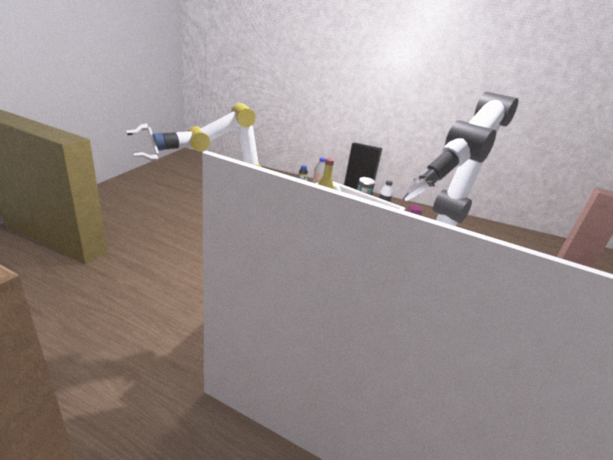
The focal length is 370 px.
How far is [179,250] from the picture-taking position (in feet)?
8.955

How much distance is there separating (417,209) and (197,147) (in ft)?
3.148

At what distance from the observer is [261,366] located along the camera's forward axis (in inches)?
58.13

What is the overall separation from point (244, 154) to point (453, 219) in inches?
31.34

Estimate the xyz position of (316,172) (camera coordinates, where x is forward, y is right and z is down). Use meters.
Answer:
(1.731, 0.049, -0.272)

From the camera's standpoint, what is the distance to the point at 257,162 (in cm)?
136.4

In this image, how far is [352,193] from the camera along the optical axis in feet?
5.468

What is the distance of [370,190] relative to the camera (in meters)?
1.685

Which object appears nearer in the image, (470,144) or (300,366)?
(470,144)

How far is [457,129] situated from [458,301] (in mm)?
478

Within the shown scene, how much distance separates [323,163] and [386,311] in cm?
84.2

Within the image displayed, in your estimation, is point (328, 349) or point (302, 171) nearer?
point (328, 349)

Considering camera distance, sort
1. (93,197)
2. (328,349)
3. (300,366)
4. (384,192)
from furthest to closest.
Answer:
(93,197) > (384,192) > (300,366) > (328,349)

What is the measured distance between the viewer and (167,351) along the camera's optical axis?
1.921 meters

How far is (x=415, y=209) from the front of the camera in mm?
1627

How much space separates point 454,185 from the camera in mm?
1333

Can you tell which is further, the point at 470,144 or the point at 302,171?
the point at 302,171

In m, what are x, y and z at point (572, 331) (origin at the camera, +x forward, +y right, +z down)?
(0.894, 0.646, 0.246)

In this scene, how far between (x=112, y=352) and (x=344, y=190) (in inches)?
55.96

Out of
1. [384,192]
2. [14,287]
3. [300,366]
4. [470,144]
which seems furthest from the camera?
[384,192]

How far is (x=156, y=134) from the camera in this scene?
1166 mm

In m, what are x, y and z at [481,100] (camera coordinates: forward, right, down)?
(1.254, 0.595, -0.442)

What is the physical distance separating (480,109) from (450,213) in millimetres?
368
